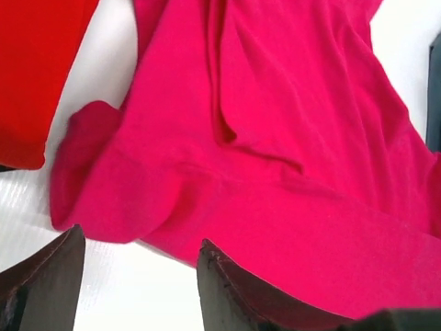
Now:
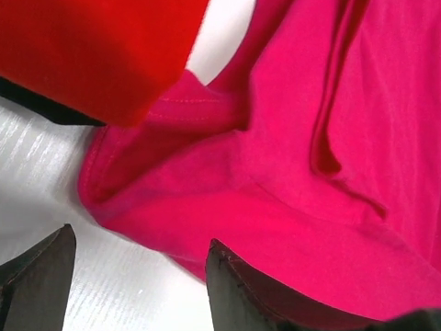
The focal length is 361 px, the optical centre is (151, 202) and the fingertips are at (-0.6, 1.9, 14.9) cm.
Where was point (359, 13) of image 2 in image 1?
[223, 9]
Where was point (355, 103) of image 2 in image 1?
[243, 82]
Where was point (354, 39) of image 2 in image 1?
[224, 31]
